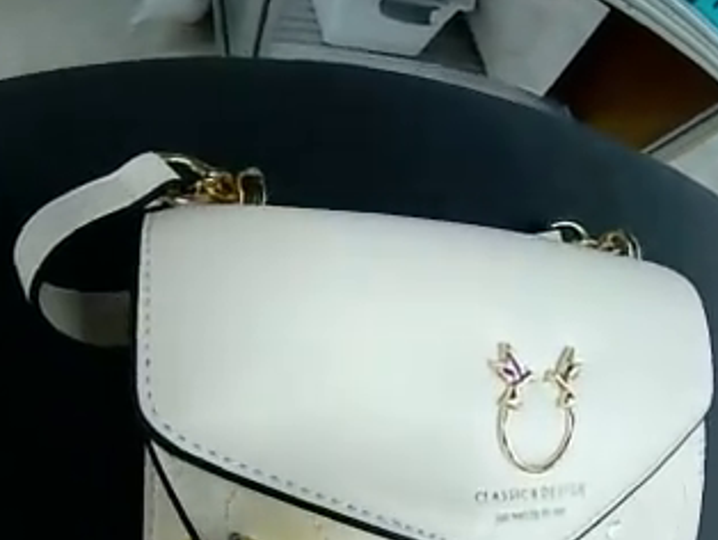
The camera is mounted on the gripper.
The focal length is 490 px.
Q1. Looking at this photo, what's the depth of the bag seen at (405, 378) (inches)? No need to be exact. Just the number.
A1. 5

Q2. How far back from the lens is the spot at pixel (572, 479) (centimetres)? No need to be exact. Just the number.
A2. 12

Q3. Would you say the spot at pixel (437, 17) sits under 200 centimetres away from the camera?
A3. Yes

